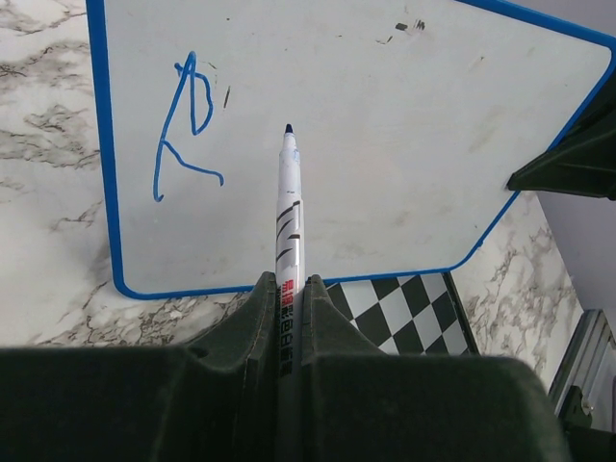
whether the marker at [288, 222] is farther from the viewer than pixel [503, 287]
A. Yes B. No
B

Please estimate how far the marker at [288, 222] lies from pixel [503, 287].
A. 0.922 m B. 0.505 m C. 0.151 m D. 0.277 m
B

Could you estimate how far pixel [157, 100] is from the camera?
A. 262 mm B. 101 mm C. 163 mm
C

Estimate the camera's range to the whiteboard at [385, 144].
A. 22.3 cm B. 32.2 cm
A

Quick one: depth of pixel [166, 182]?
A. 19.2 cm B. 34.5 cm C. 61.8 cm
A

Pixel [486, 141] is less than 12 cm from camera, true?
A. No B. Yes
A

